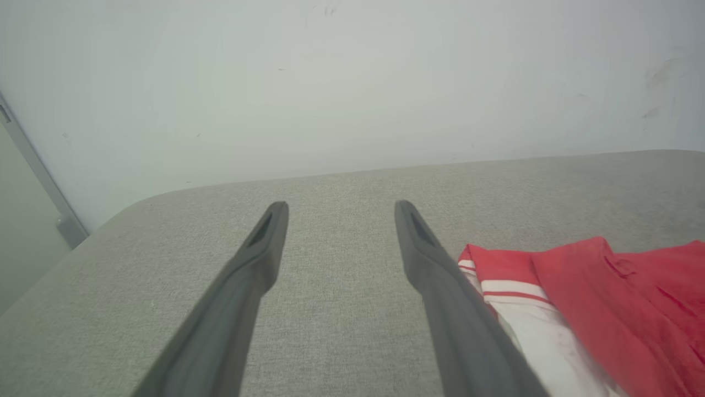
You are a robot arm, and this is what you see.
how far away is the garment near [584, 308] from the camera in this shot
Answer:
16.8 centimetres.
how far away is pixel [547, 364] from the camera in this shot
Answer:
16.7 centimetres.
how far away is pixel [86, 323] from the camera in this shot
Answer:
23.4 centimetres.
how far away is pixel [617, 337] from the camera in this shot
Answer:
14.4 centimetres.
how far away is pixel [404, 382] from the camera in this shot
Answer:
17.9 centimetres.
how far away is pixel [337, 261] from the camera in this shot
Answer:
27.4 centimetres.
